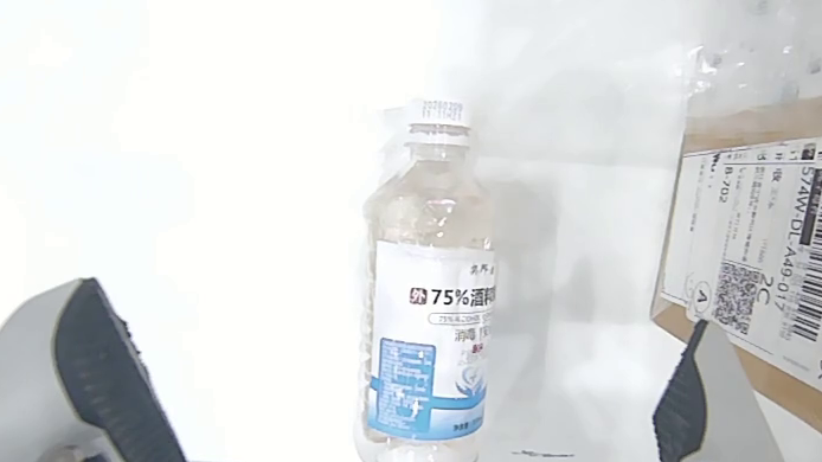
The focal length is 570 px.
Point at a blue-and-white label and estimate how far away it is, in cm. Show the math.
Location: (431, 300)
Edge pixels: (425, 440), (437, 247)
Size in pixels = sqrt((437 - 425)^2 + (440 - 247)^2) = 193 px
Real size: about 8.9 cm
Distance = focal length * real size / size in pixels = 570 * 8.9 / 193 = 26.3 cm
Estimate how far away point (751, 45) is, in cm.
24.2
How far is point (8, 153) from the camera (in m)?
0.29
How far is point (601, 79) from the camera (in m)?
0.29
